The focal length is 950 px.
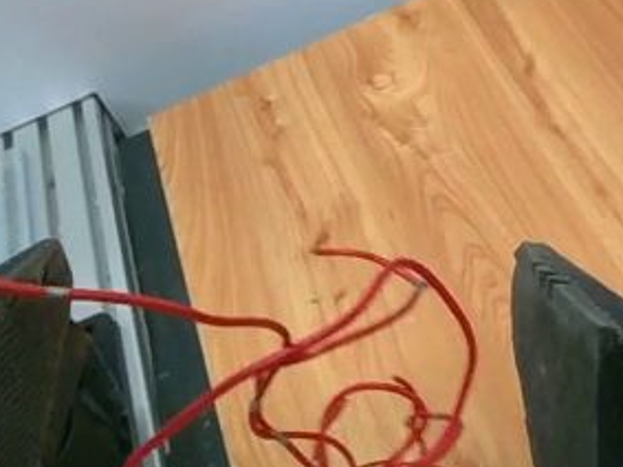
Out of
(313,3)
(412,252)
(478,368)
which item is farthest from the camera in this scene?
(313,3)

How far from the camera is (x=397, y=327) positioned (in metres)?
0.537

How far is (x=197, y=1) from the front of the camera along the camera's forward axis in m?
0.700

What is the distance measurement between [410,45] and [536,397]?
1.849 feet

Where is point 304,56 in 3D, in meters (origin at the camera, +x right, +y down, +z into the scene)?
(-0.004, -0.131, 0.689)

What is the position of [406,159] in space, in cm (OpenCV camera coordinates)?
(6.1, -4.8, 60.3)

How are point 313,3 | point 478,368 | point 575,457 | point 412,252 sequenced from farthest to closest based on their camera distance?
point 313,3 > point 412,252 > point 478,368 > point 575,457

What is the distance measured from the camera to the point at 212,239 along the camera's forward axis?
61.7 cm

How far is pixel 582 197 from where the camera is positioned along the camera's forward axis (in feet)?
1.789

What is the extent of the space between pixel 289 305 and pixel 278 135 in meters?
0.136

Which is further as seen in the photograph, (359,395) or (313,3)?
(313,3)

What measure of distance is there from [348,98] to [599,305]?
1.790 ft

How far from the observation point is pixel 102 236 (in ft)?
2.176

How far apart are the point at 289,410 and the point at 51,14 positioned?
344 mm

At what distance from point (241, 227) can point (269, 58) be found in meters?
0.199

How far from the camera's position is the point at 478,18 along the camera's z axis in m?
0.655

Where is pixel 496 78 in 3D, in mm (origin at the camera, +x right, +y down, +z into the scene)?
(123, -103, 618)

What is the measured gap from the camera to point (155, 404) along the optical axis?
0.574 metres

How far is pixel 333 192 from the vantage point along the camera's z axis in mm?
608

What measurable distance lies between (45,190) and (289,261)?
0.213m

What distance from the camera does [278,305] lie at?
573 mm

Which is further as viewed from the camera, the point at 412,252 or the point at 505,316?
the point at 412,252
